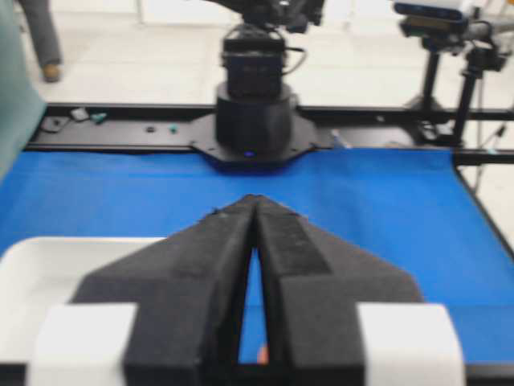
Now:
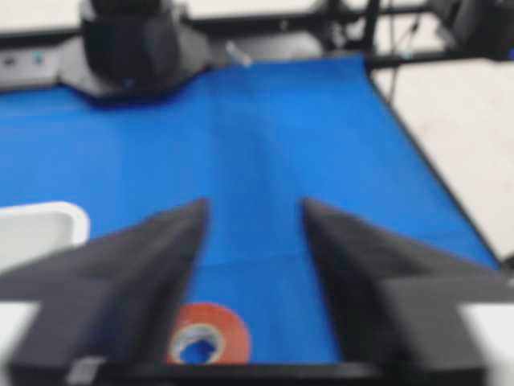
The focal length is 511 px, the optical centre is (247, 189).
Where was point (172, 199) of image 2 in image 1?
hidden
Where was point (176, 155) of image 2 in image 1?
hidden
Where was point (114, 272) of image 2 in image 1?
on the gripper
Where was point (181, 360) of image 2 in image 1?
on the gripper
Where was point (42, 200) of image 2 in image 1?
hidden
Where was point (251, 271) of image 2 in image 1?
hidden
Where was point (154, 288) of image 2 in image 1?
on the gripper
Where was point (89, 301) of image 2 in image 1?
on the gripper
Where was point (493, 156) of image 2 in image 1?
out of view
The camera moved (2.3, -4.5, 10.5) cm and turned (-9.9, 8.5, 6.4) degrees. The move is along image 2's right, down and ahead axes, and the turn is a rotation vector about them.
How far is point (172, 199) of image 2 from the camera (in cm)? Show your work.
Same point in image 1: hidden, so can't triangulate
Depth by eye: about 51.2 cm
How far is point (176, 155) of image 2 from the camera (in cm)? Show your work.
Same point in image 1: hidden, so can't triangulate
Depth by eye: about 56.5 cm
